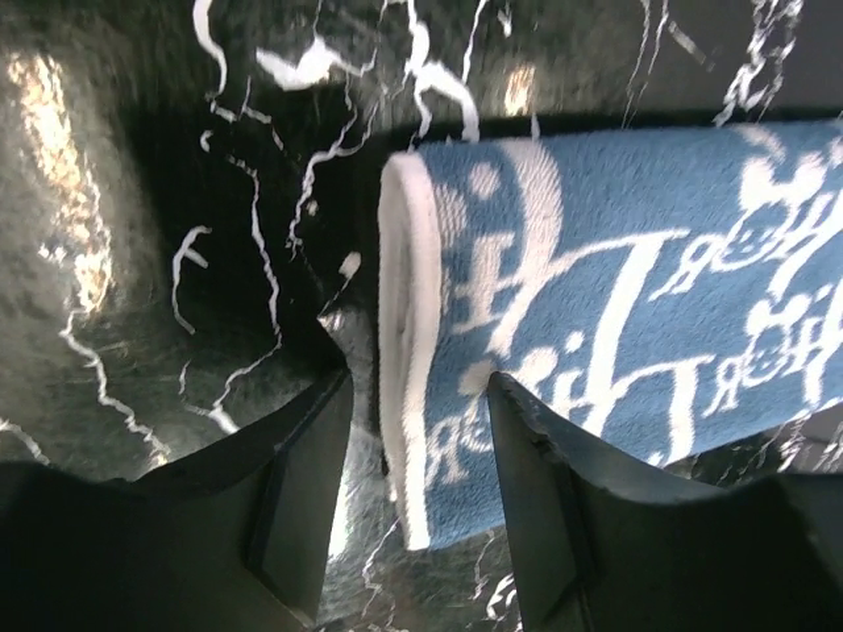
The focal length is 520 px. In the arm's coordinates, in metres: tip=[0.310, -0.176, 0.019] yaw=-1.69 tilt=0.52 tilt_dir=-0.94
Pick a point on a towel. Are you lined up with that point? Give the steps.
Towel: pixel (648, 275)
Spot straight below the gripper: (416, 387)
Offset right in the picture ≈ 0.066 m
Offset up in the picture ≈ 0.030 m
Picture right, in the arm's axes = (cos(yaw), sin(yaw)) = (cos(-1.69), sin(-1.69)) = (-0.119, -0.993)
Picture up, in the arm's axes = (-sin(yaw), cos(yaw)) = (0.993, -0.119)
Move = offset right · picture right + offset up · picture up = 0.066 · (-0.119, -0.993) + 0.030 · (0.993, -0.119) = (0.022, -0.069) m
New position = tip + move = (0.310, -0.176) + (0.022, -0.069) = (0.332, -0.245) m
Distance to move = √(0.022² + (-0.069)²) = 0.072 m
Lined up (within 0.02 m)? 0.072 ≥ 0.02, so no
